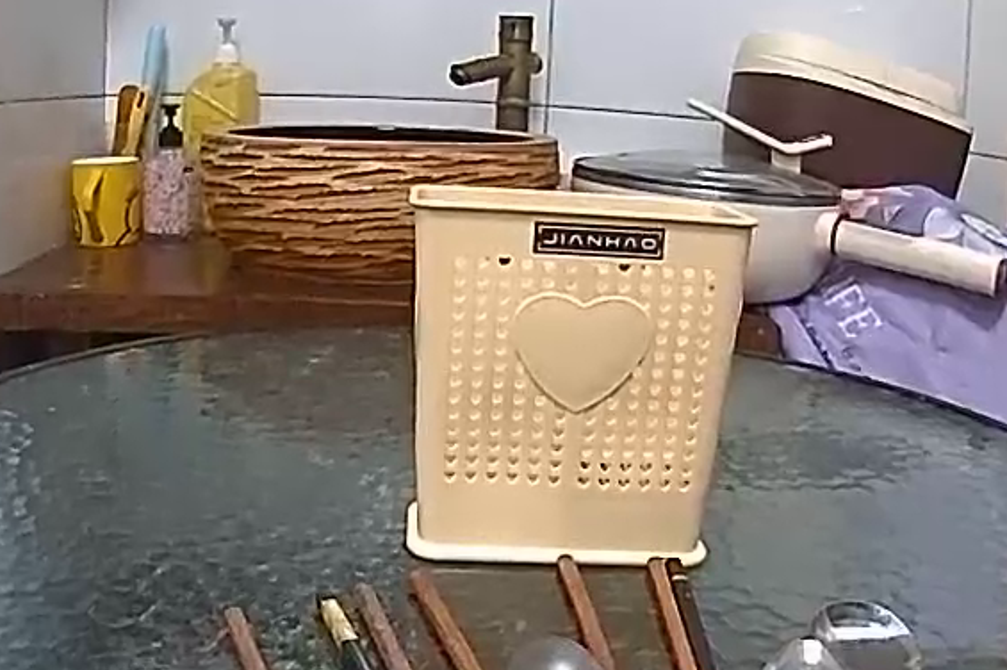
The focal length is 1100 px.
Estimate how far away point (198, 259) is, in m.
1.201
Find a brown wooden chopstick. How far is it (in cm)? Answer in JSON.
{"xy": [237, 626], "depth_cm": 40.1}
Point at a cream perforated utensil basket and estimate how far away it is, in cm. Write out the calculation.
Location: (574, 328)
Endpoints: (415, 372), (727, 382)
Apparent size = √((727 − 415)² + (382 − 372)²) = 312 px
True size ≈ 13.2 cm
Distance from the camera = focal length × true size / apparent size = 1100 × 13.2 / 312 = 46.5 cm
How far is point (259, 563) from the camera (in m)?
0.467
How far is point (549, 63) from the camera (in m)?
1.361
